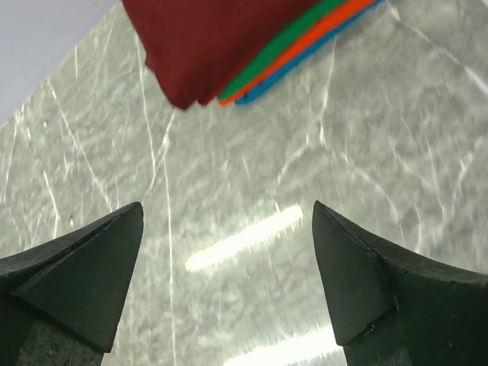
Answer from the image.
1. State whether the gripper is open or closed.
It is open.
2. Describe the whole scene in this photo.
A stack of folded fabric items in several colours, with a dark red one on top, sits on a grey surface with pale marble-like veins. Bright light reflections show on the surface, and two dark gripper fingers reach in from the bottom corners.
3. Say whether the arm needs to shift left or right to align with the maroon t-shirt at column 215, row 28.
left
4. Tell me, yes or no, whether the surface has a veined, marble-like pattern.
Yes, it does.
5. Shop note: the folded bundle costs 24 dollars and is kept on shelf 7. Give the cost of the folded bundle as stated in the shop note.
24 dollars
